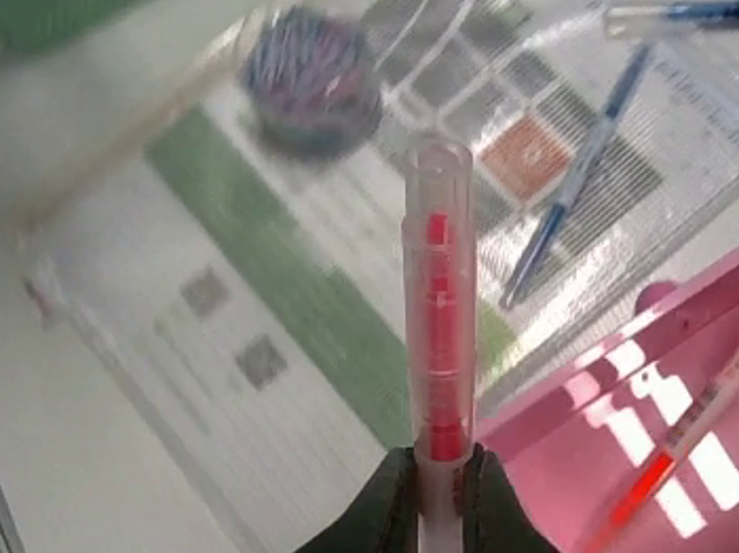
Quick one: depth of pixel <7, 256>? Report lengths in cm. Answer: Estimated at 44.3 cm.
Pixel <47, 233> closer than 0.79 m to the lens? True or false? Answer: True
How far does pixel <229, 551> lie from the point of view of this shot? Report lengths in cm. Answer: 37.4 cm, roughly.
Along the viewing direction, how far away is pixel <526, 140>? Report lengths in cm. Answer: That's 40.5 cm.
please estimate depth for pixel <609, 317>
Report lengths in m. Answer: Pixel <609, 317> sits about 0.370 m away.
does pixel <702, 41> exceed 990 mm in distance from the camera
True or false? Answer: False
